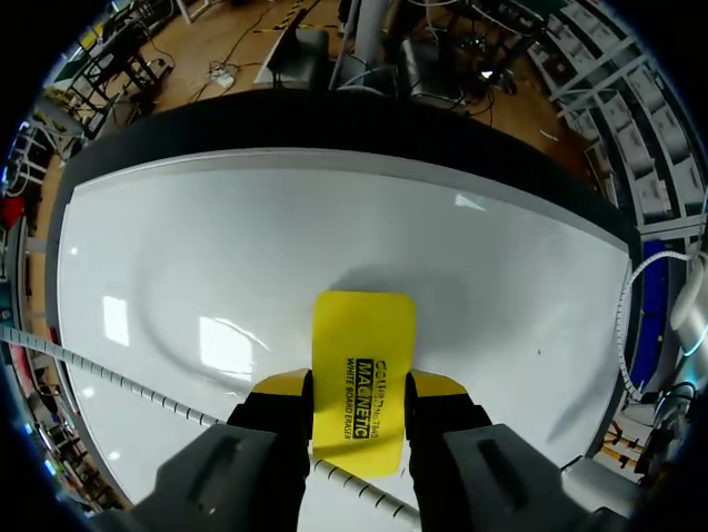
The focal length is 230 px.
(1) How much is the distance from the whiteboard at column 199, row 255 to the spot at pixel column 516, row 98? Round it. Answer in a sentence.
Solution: The vector from the whiteboard at column 199, row 255 to the spot at pixel column 516, row 98 has a length of 1.98 meters.
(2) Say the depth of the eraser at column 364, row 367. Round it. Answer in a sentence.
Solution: Measured from the camera, the eraser at column 364, row 367 is 0.10 meters away.
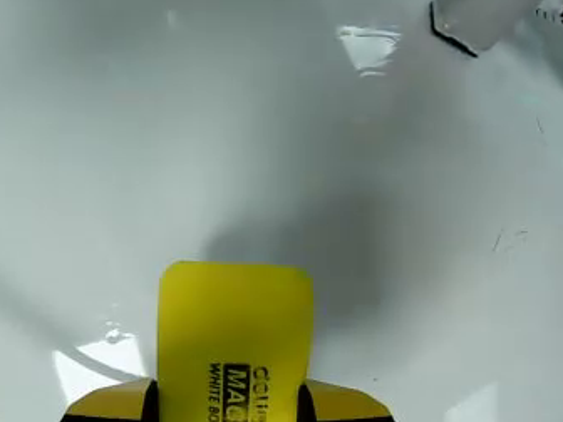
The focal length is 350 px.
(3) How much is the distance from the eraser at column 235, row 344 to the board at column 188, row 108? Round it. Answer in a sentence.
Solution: The vector from the eraser at column 235, row 344 to the board at column 188, row 108 has a length of 0.13 meters.
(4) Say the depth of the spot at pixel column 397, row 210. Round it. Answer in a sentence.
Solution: Measured from the camera, the spot at pixel column 397, row 210 is 0.19 meters away.
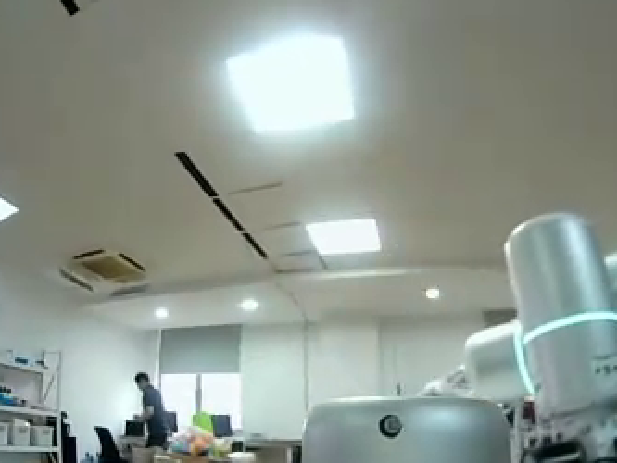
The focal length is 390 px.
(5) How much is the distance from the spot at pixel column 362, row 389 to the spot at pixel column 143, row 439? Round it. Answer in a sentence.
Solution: The vector from the spot at pixel column 362, row 389 to the spot at pixel column 143, row 439 has a length of 3.27 meters.
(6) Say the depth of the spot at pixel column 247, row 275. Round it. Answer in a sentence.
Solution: Measured from the camera, the spot at pixel column 247, row 275 is 4.38 meters away.
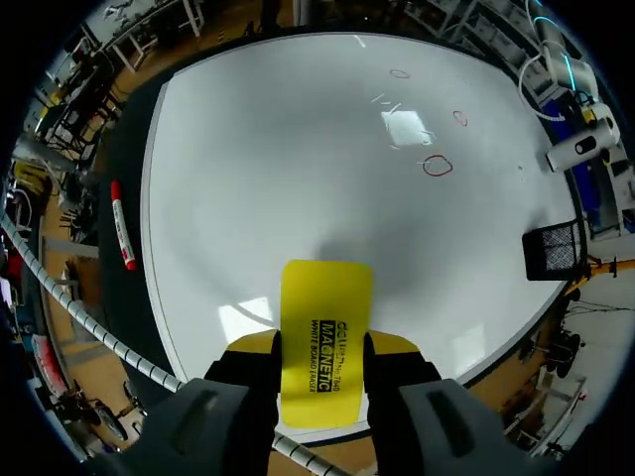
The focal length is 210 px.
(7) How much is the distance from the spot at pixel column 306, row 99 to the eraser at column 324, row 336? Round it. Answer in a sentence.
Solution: The vector from the spot at pixel column 306, row 99 to the eraser at column 324, row 336 has a length of 0.25 meters.
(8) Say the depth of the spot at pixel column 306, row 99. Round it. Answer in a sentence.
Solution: Measured from the camera, the spot at pixel column 306, row 99 is 0.21 meters away.
